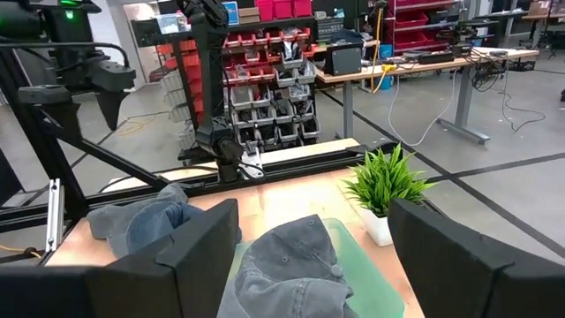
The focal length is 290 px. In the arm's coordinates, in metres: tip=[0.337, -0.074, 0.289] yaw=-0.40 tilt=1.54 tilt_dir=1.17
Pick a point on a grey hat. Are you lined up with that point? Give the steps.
Grey hat: pixel (287, 266)
Spot straight below the gripper: below the picture
Error right in the picture ~ -0.030 m
Error up in the picture ~ 0.200 m
Picture right, in the arm's axes = (cos(yaw), sin(yaw)) = (cos(-0.40), sin(-0.40)) = (0.921, -0.389)
Picture up, in the arm's axes = (-sin(yaw), cos(yaw)) = (0.389, 0.921)
Move = error right * picture right + error up * picture up = -0.030 * (0.921, -0.389) + 0.200 * (0.389, 0.921) = (0.050, 0.196) m
Goal = tip + move = (0.337, -0.074) + (0.050, 0.196) = (0.387, 0.122) m
Length of the move = sqrt(0.050**2 + 0.196**2) = 0.202 m
Lined up (within 0.02 m)? 0.202 >= 0.02, so no
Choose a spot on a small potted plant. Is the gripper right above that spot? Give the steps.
Small potted plant: pixel (384, 186)
Spot straight below the gripper: below the picture
Error right in the picture ~ 0.126 m
Error up in the picture ~ 0.291 m
Picture right, in the arm's axes = (cos(yaw), sin(yaw)) = (cos(-0.40), sin(-0.40)) = (0.921, -0.389)
Picture up, in the arm's axes = (-sin(yaw), cos(yaw)) = (0.389, 0.921)
Move = error right * picture right + error up * picture up = 0.126 * (0.921, -0.389) + 0.291 * (0.389, 0.921) = (0.229, 0.219) m
Goal = tip + move = (0.337, -0.074) + (0.229, 0.219) = (0.566, 0.145) m
Length of the move = sqrt(0.229**2 + 0.219**2) = 0.317 m
Lined up (within 0.02 m)? 0.317 >= 0.02, so no
